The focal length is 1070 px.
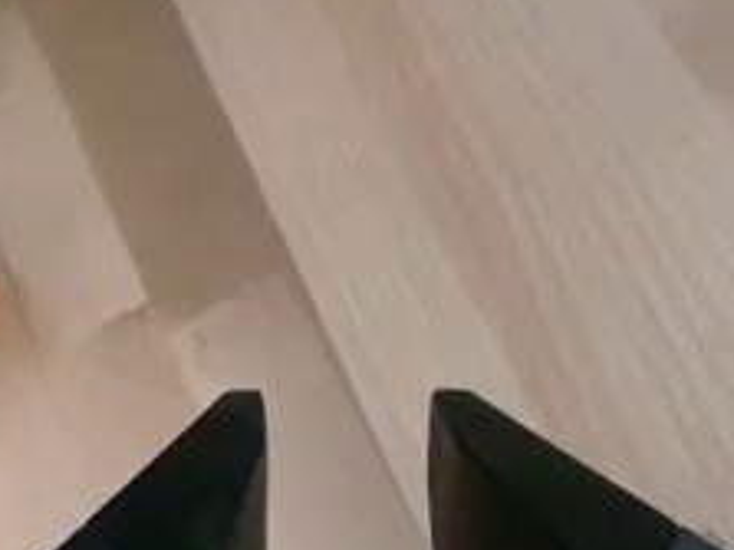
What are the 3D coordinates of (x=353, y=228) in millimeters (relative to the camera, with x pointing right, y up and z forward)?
(-5, 14, 318)

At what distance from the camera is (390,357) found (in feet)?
0.996

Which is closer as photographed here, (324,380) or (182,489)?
(182,489)

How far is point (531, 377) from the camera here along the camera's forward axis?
0.295 meters

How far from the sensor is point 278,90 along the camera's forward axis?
0.337m

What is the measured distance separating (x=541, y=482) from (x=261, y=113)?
26.4 cm

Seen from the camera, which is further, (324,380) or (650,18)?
(324,380)

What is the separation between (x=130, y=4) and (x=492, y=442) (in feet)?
1.174

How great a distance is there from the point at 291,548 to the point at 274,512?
12mm

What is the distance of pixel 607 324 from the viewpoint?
296mm

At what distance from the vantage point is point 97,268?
14.97 inches

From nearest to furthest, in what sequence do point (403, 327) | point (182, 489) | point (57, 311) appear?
point (182, 489) < point (403, 327) < point (57, 311)

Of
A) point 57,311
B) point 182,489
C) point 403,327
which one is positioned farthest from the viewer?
point 57,311

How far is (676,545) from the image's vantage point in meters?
0.075

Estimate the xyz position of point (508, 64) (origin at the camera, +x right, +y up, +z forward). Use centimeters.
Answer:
(4.1, 6.3, 32.5)

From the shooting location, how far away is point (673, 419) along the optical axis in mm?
285

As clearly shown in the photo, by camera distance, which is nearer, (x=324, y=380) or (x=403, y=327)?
(x=403, y=327)

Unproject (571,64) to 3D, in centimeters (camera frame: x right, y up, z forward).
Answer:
(5.9, 6.2, 32.1)

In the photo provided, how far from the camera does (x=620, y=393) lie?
289 mm

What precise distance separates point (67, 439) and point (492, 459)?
0.977 ft

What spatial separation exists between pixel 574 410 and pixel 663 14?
120 mm

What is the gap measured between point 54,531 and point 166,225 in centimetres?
11.3

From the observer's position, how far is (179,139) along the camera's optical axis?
0.390 m
